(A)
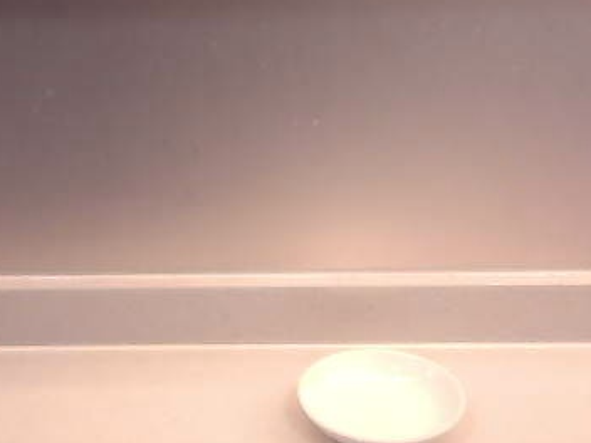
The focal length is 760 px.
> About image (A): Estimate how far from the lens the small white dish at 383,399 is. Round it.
0.49 m
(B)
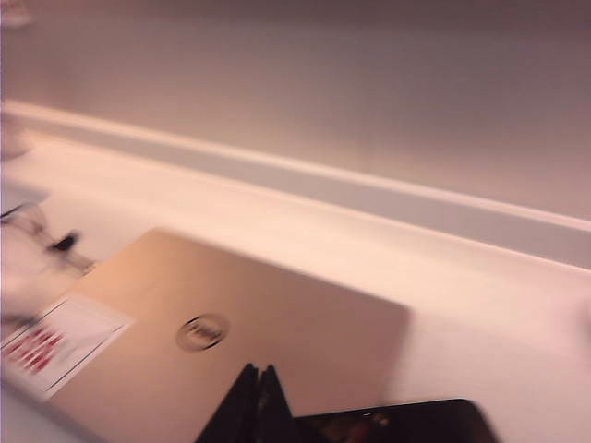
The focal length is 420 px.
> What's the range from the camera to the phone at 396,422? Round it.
0.30 m
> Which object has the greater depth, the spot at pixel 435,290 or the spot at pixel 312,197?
The spot at pixel 312,197
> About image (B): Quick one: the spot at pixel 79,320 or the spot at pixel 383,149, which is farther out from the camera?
The spot at pixel 383,149
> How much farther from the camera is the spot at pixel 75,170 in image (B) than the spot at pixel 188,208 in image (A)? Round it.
0.16 m
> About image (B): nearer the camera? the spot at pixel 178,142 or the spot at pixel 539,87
The spot at pixel 539,87
